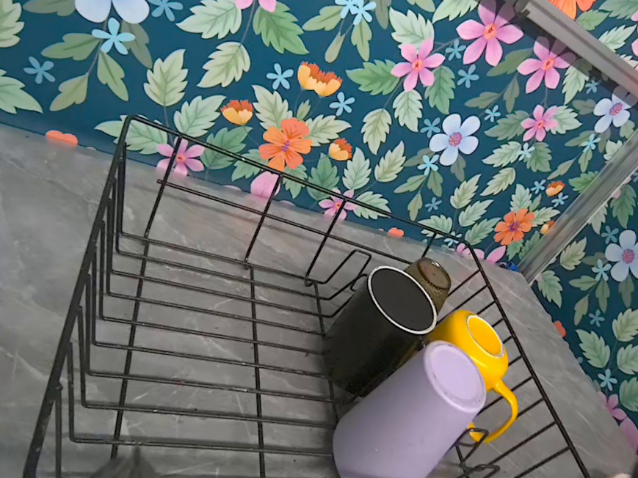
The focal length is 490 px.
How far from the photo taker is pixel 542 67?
706mm

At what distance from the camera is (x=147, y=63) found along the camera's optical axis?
1.954ft

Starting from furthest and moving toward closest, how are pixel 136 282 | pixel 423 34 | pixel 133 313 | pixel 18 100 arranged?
pixel 423 34
pixel 18 100
pixel 136 282
pixel 133 313

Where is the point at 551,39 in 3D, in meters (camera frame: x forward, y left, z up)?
(0.677, -0.347, 0.279)

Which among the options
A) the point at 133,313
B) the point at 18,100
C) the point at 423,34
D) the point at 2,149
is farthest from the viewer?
the point at 423,34

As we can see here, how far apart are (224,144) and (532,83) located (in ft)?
1.556

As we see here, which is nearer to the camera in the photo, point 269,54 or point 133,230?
point 133,230

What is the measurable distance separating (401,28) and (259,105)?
0.210 metres

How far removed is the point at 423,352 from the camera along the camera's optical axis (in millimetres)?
391

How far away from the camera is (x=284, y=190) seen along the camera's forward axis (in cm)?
75.2

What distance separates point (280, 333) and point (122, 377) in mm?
168

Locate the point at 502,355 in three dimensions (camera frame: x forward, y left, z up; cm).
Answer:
(49.2, -18.9, -11.2)

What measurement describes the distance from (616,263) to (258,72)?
709mm

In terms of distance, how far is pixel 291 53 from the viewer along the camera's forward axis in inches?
24.51

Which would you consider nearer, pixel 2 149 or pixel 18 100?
pixel 2 149

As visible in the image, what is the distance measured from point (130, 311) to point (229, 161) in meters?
0.272

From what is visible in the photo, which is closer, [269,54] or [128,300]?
[128,300]

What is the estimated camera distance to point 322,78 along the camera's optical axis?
25.62 inches

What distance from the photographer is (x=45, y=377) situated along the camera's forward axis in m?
0.415

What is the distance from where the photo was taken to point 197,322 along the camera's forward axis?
0.513 meters

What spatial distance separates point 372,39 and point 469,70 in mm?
162

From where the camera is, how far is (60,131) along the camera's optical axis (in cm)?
62.4

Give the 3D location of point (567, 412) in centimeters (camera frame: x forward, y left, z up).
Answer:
(69.9, -36.8, -23.9)
